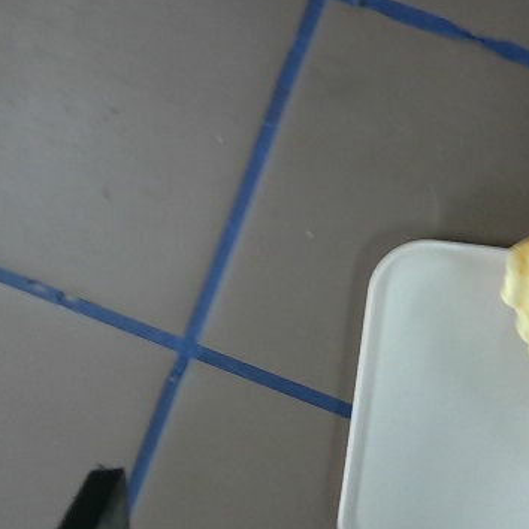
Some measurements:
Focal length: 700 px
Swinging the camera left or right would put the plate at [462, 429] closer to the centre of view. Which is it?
right
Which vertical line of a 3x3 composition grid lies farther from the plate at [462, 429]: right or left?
left
